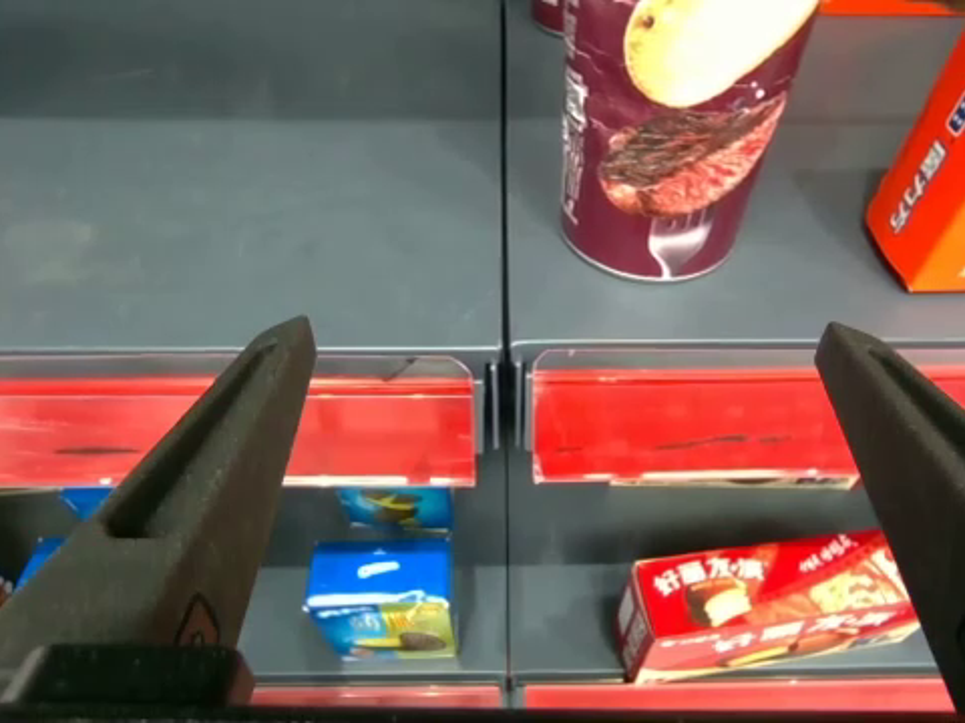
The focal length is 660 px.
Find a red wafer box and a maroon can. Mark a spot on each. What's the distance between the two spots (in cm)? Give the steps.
Red wafer box: at (734, 609), depth ≈ 45.7 cm
Maroon can: at (680, 63), depth ≈ 17.4 cm
Gap in the image plane ≈ 27.4 cm
Depth gap = 45.7 - 17.4 = 28.3 cm
Total distance = √(gap in the image plane² + depth gap²) = √(27.4² + 28.3²) = 39.4 cm
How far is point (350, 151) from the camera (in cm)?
28.1
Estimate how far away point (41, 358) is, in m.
0.213
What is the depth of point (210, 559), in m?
0.080
